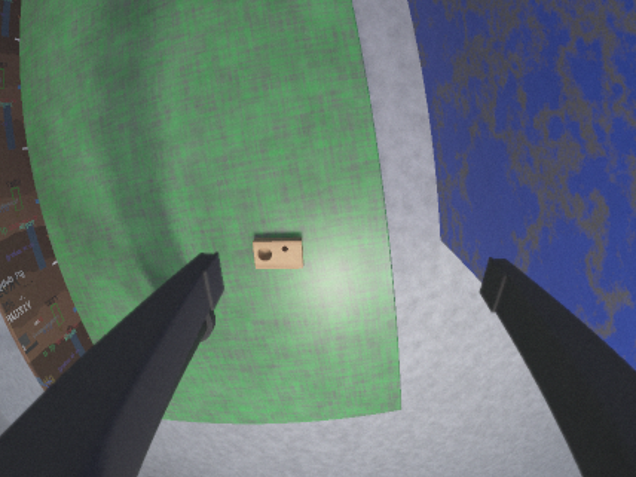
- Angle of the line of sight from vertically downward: 19°
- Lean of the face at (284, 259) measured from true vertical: 89°
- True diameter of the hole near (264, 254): 0.02 metres
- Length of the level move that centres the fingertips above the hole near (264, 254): 0.14 metres
